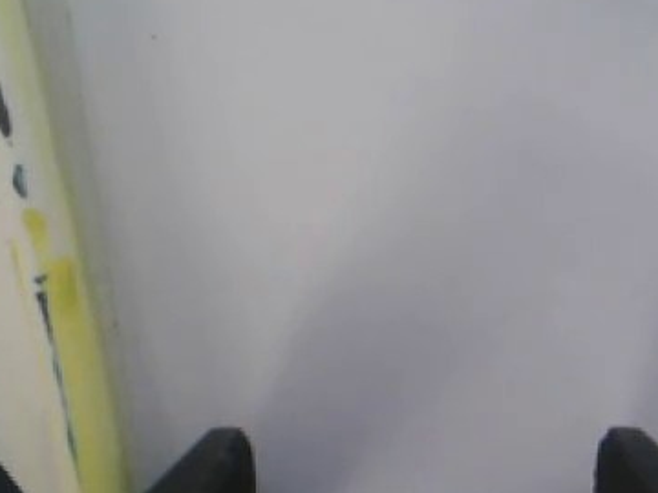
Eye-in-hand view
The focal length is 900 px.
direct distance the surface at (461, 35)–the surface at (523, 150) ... 2cm.
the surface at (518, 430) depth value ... 13cm.
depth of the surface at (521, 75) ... 14cm.
